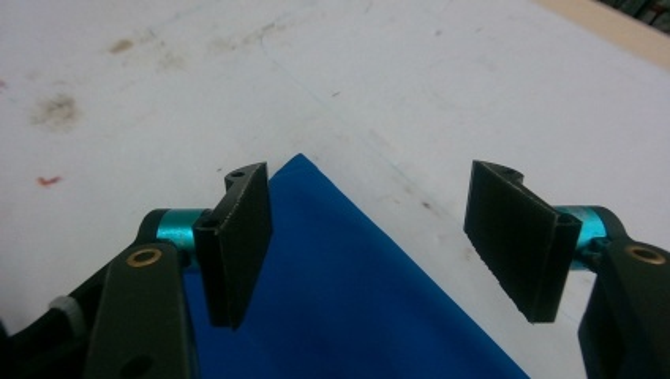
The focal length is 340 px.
(1) Which is more close to camera, pixel (435, 183) or the cloth at (340, 291)?
Solution: The cloth at (340, 291)
(2) What's the depth to pixel (392, 117)? Spell it out.
Solution: Twenty-one centimetres
(3) pixel (304, 269) or pixel (63, 152) nearer to camera
Solution: Pixel (304, 269)
(4) what is distance of pixel (391, 41) to the camera
Spell it out.
Solution: Twenty-five centimetres
(5) Which is nearer to us in this shot, pixel (387, 308) or pixel (82, 195)?
Solution: Pixel (387, 308)
(6) For the log: distance between the cloth at (340, 291) and pixel (63, 152)? Spell it out.
Solution: Eighteen centimetres
(7) Give the 3D distance separating pixel (387, 308) and pixel (82, 195). Spell it out.
Solution: Seventeen centimetres
(8) Based on this photo, what's the distance between pixel (304, 269) and pixel (392, 117)? Spell it out.
Solution: Eleven centimetres
